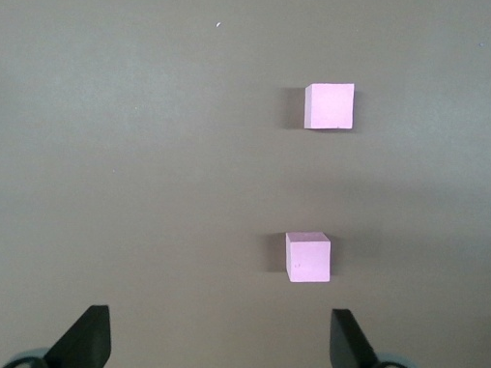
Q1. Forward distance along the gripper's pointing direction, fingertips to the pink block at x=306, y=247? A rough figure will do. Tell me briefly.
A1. Something like 392 mm.

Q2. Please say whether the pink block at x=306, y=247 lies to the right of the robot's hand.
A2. Yes.

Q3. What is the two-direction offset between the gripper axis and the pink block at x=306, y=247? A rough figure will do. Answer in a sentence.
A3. The gripper should go 102 mm right and 63 mm down.

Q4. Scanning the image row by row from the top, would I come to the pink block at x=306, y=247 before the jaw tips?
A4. Yes.

